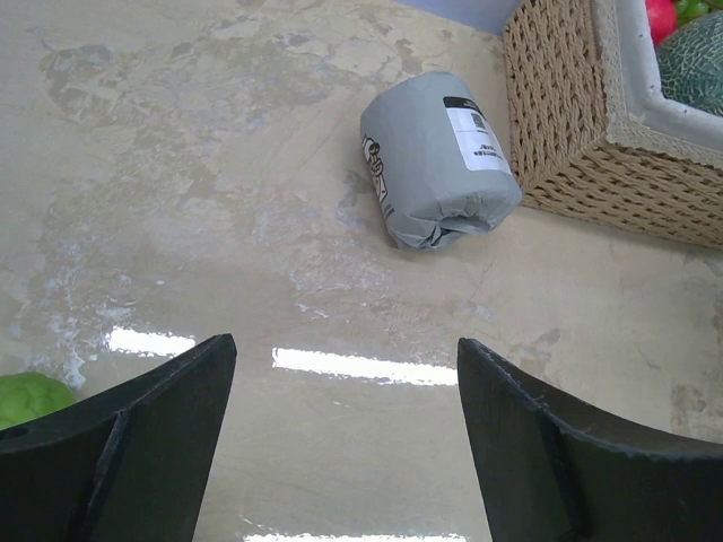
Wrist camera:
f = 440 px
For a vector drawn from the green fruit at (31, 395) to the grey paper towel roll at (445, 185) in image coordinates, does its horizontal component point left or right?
Right.
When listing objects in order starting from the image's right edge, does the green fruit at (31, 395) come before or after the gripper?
After.
